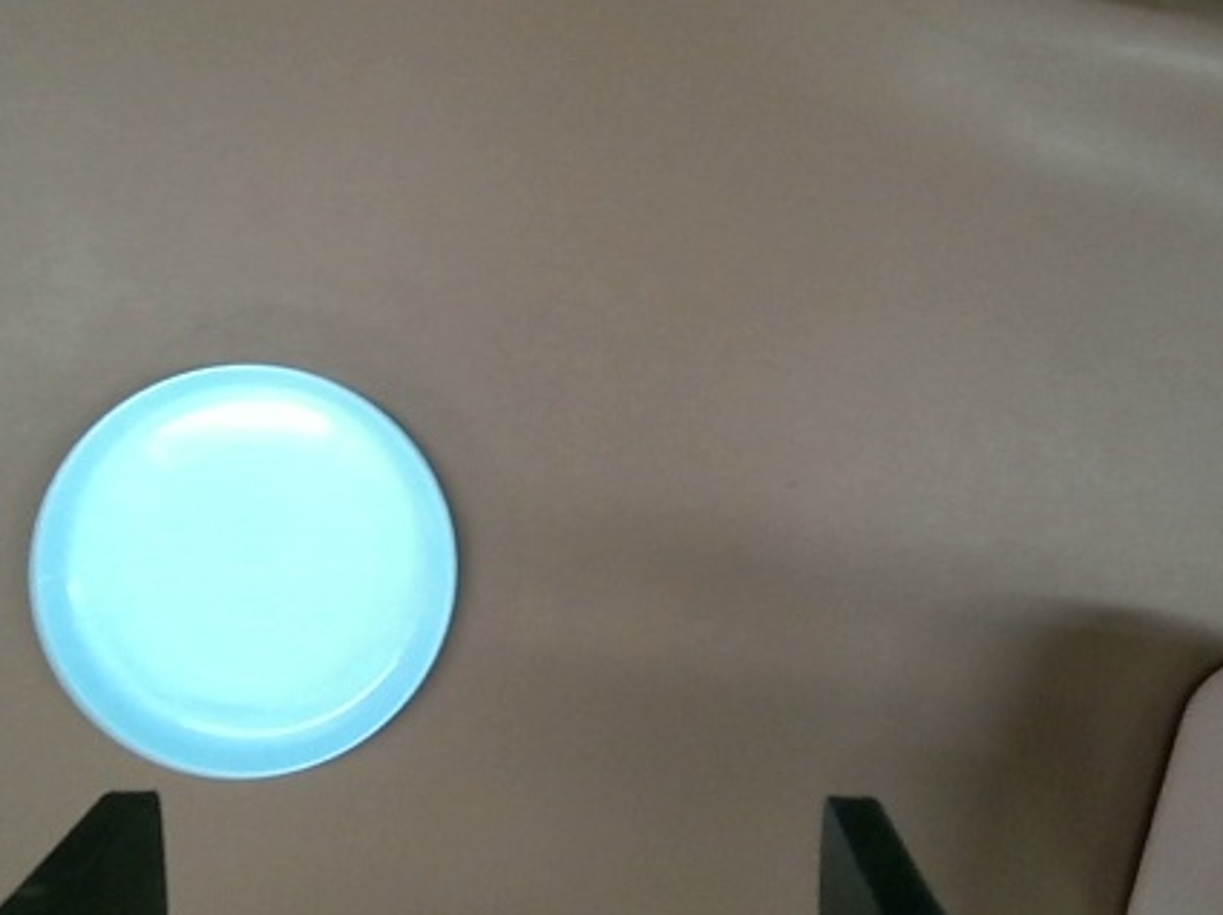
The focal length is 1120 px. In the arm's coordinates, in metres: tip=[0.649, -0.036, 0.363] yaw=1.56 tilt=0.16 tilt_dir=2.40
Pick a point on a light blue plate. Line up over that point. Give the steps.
Light blue plate: at (243, 562)
Where the gripper would land: (459, 598)
Gap right in the picture ≈ -0.098 m
Gap up in the picture ≈ 0.020 m
Picture right, in the arm's axes = (cos(yaw), sin(yaw)) = (cos(1.56), sin(1.56)) = (0.011, 1.000)
Picture up, in the arm's axes = (-sin(yaw), cos(yaw)) = (-1.000, 0.011)
Move = gap right · picture right + gap up · picture up = -0.098 · (0.011, 1.000) + 0.020 · (-1.000, 0.011) = (-0.021, -0.098) m
New position = tip + move = (0.649, -0.036) + (-0.021, -0.098) = (0.628, -0.134) m
Length of the move = √((-0.021)² + (-0.098)²) = 0.100 m
Lined up before the move (within 0.02 m)? 0.100 ≥ 0.02, so no
